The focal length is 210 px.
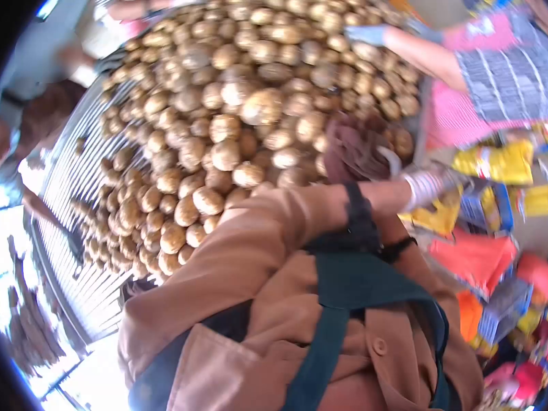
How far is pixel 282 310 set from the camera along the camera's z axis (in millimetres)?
151

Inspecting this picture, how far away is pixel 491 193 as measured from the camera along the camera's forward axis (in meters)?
0.843

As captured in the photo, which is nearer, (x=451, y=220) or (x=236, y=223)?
(x=236, y=223)

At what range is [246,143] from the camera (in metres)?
0.462

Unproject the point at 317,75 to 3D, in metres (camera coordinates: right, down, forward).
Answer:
(0.098, -0.315, 0.429)

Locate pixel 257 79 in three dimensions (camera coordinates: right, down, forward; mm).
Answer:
(-45, -297, 435)

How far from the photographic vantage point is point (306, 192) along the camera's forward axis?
0.278 m

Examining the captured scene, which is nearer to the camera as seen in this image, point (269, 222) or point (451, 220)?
point (269, 222)

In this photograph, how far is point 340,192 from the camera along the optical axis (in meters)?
0.286

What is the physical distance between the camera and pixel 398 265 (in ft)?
1.005

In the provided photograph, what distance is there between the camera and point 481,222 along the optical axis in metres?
0.919

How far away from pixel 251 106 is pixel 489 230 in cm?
163.5

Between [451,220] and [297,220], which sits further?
[451,220]

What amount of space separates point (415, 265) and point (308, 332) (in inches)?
10.58

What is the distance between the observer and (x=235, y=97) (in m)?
0.379

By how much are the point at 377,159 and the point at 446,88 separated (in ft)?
1.091

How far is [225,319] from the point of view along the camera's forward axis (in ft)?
0.512

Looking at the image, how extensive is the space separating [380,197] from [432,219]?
43.63 inches

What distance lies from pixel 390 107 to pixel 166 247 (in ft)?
2.147

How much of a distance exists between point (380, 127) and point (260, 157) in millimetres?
295

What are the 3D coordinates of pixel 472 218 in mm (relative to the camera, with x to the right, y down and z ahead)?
(1454, 99, 1029)
